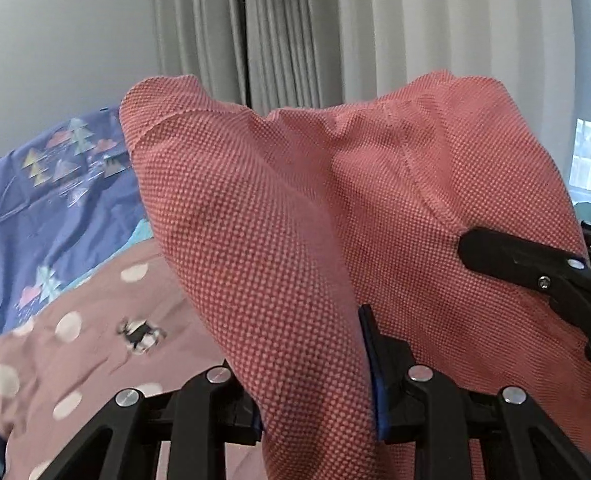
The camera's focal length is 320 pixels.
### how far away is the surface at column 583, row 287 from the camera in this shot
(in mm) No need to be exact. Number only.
64

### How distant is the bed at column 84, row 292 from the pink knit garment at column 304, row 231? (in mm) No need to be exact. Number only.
682

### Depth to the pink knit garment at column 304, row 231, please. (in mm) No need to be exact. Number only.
94

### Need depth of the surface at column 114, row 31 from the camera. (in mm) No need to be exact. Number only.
972

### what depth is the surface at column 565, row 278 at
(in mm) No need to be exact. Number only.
69

